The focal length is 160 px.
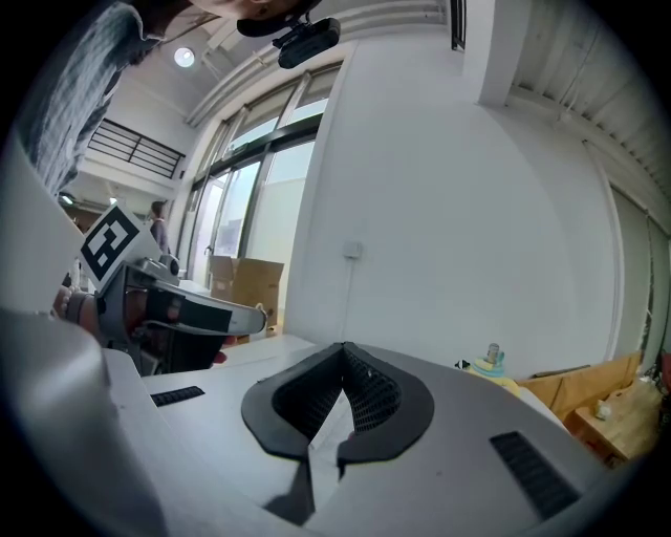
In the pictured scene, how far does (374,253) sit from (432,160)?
24.19 inches

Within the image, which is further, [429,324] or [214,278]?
[214,278]

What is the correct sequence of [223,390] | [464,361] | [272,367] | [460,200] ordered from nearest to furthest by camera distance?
1. [223,390]
2. [464,361]
3. [272,367]
4. [460,200]

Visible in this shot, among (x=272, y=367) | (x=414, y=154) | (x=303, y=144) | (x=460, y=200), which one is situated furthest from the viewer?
(x=303, y=144)

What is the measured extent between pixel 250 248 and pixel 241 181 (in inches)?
42.15

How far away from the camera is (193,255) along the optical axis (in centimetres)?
225.0

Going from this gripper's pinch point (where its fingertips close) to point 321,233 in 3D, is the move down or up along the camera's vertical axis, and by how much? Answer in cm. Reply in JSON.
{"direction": "up", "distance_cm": 24.2}

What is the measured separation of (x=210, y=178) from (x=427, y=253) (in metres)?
3.693

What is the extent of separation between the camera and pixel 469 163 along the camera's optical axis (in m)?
0.623

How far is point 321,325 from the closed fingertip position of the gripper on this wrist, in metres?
0.801

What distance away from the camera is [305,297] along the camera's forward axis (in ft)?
2.971

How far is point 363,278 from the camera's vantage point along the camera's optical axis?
0.793 m

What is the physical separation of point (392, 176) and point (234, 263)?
94.9 centimetres

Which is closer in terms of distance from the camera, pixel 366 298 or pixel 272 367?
pixel 272 367

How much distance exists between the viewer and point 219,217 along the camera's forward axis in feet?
6.364

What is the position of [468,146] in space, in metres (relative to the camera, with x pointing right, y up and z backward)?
(0.738, 0.683, -0.622)

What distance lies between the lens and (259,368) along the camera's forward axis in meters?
0.492

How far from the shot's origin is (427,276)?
2.229 ft

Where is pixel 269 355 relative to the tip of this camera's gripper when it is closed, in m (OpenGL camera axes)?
(-0.290, -0.332, -0.494)

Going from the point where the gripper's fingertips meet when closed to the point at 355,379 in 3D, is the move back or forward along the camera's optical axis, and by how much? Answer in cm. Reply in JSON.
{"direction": "back", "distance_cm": 2.0}

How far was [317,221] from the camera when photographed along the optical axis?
0.924 meters

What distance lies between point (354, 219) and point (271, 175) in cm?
152.5

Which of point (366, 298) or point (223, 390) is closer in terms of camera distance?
point (223, 390)

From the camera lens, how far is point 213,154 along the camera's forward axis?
291.9 centimetres

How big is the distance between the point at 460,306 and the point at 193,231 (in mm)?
3668

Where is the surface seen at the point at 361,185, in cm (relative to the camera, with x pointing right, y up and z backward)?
(12.7, 46.0, -84.3)

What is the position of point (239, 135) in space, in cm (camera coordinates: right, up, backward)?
(-195.9, 257.0, -230.1)
